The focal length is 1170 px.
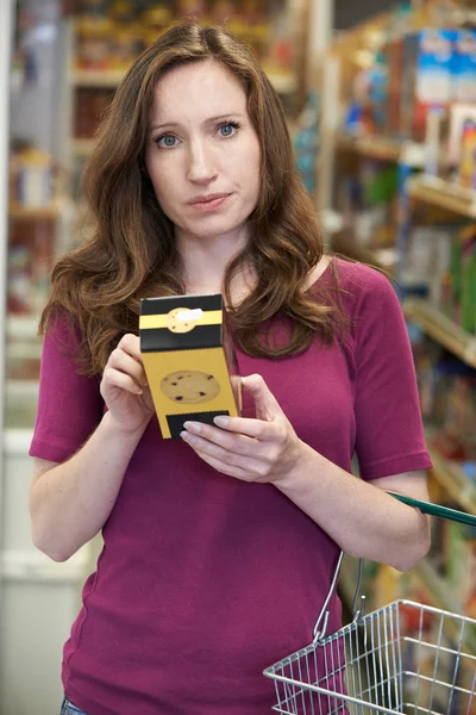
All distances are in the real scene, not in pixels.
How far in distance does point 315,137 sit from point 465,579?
3.84 m

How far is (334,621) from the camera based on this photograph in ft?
5.32

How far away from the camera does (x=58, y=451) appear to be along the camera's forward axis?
1615mm

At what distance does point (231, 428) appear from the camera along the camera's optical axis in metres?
1.32

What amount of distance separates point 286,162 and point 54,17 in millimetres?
2551

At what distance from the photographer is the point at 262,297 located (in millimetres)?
1625

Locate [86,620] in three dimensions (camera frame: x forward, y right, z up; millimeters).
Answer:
(1622, -211, -364)

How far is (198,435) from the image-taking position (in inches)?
53.3

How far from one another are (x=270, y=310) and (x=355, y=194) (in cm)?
456

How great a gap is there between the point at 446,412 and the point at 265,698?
2486 mm

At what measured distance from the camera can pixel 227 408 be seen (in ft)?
4.35

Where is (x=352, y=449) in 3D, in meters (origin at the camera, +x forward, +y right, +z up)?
(1.65, 0.16, -0.13)

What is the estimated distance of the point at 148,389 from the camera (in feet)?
4.72

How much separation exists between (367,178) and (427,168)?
6.41ft

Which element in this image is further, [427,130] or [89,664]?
[427,130]

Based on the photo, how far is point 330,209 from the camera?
6863 millimetres

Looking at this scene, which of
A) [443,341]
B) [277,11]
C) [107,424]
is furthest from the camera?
[277,11]

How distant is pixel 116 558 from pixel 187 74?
2.21 ft

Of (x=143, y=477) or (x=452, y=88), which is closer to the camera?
(x=143, y=477)

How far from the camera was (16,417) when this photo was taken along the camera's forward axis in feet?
12.0

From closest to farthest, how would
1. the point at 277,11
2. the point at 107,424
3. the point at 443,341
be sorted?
the point at 107,424, the point at 443,341, the point at 277,11

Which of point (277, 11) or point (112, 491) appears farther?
point (277, 11)

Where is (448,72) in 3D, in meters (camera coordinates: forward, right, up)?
(3.91, 0.70, 0.95)
